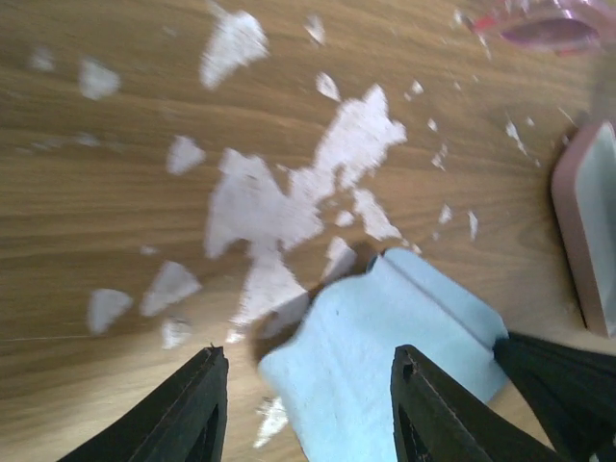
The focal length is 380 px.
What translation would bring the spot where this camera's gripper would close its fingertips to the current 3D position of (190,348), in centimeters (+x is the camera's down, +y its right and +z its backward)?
(0.1, -3.6, -2.0)

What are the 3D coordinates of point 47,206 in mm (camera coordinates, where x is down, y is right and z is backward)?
(-7, -63, -91)

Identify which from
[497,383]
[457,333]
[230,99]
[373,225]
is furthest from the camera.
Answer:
[497,383]

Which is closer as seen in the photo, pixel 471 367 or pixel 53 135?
pixel 53 135

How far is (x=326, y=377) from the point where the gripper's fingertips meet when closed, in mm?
55

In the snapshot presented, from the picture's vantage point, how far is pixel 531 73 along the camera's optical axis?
20.8 cm

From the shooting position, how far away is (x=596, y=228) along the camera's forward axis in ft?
0.80

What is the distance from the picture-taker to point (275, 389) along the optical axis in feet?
0.44

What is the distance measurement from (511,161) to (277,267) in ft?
0.51

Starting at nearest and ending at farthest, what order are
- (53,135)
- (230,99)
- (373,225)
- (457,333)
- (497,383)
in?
(53,135), (230,99), (373,225), (457,333), (497,383)

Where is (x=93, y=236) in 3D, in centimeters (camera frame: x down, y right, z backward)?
(0.0, -5.5, -9.7)

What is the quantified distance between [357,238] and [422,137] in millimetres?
55

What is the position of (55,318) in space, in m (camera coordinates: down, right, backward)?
(0.021, -0.063, -0.094)

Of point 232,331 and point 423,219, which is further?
point 423,219

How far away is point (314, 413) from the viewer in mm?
144

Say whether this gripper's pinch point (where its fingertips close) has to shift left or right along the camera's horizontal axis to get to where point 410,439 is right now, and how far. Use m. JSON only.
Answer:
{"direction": "right", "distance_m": 0.023}

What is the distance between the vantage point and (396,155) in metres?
0.16

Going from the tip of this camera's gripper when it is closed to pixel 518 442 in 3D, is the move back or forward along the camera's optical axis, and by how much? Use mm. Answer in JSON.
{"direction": "back", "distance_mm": 43}

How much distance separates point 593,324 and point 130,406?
32.2 cm

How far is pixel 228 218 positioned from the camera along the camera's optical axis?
117mm

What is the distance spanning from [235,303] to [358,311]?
53 millimetres

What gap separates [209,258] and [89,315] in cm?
3.5

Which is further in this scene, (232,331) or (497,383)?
(497,383)

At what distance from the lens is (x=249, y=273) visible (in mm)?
124

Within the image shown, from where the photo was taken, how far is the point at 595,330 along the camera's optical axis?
28.7 cm

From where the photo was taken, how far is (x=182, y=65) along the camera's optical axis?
0.10m

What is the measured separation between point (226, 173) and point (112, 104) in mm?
35
